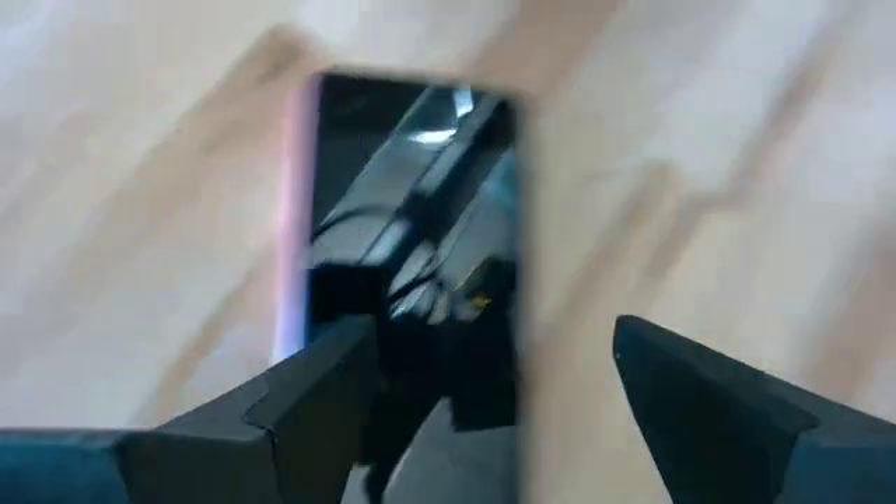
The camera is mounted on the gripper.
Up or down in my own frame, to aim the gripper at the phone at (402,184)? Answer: You'd move up.
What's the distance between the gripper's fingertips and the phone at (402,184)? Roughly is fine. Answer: I estimate 0.06 m.
